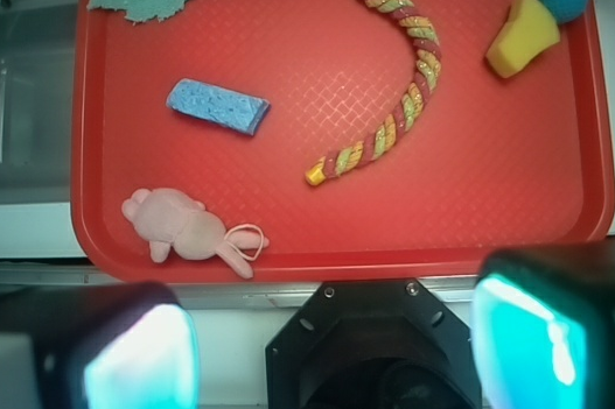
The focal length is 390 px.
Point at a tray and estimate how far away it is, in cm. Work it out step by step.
Pixel: (497, 178)
Endpoints: (74, 99), (602, 76)
Size in pixels = sqrt((602 - 74)^2 + (99 - 76)^2) = 529 px
Physical size: about 40.3 cm
Depth = focal length * physical size / size in pixels = 390 * 40.3 / 529 = 29.7 cm
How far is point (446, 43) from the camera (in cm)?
29.7
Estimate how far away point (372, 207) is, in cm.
28.5
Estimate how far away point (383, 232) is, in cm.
28.4
